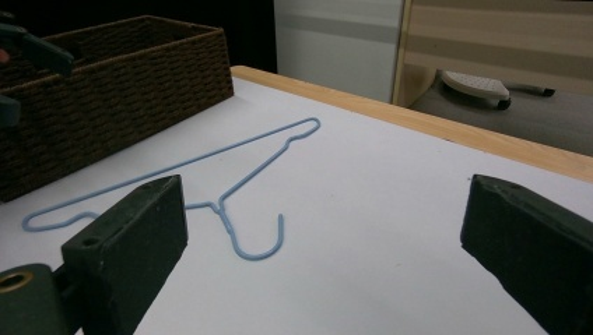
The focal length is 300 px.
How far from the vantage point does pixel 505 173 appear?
0.35 m

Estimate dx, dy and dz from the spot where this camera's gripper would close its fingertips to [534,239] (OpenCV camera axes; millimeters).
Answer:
(48, 9, -40)

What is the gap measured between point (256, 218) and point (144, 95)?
27.0 centimetres

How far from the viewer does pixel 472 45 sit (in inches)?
49.16

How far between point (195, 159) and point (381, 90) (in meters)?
1.33

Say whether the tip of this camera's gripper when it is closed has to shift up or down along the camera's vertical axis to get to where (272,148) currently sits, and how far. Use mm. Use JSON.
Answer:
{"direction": "up", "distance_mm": 36}

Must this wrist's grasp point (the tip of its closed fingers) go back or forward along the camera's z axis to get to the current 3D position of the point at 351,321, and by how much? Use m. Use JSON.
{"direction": "forward", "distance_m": 0.118}

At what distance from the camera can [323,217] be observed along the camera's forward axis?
12.49 inches

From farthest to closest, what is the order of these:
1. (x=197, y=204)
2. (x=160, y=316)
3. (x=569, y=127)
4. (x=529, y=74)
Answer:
(x=569, y=127) → (x=529, y=74) → (x=197, y=204) → (x=160, y=316)

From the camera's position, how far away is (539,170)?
353mm

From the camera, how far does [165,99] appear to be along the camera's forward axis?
47.0cm

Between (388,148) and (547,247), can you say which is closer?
(547,247)

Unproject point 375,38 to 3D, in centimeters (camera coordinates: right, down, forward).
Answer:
(37.8, -61.4, 142.5)

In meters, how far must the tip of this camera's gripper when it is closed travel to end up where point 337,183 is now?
0.25

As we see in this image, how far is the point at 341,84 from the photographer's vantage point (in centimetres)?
163.3

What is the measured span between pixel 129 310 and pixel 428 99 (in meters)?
1.93

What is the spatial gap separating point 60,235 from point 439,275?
376mm

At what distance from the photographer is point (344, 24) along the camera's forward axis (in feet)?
4.79

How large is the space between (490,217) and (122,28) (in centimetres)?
72.5

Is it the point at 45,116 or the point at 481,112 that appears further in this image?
the point at 481,112

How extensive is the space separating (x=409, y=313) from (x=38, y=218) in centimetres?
39.7

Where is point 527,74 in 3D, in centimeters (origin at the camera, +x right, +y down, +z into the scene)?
(90.5, -36.5, 117.0)

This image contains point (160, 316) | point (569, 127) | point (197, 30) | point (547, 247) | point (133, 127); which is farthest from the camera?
point (569, 127)

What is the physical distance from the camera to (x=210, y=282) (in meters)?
0.26

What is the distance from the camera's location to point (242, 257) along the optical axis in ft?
0.93

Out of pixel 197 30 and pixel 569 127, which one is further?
pixel 569 127

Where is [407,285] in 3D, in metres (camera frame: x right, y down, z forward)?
(0.093, 0.097, 0.251)
